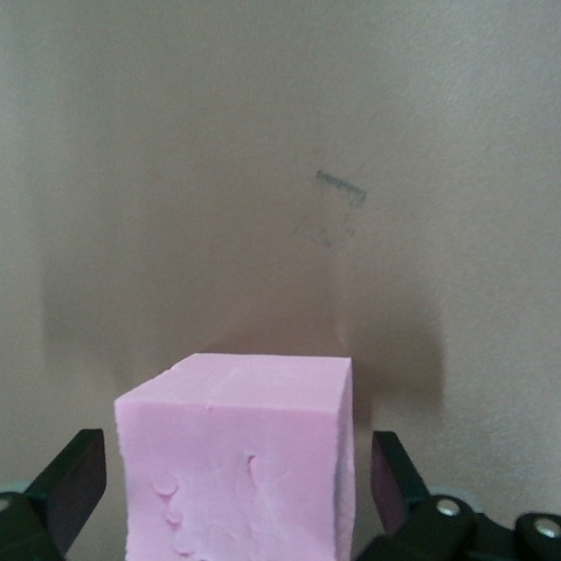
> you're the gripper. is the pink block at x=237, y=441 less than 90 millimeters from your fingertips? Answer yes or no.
yes
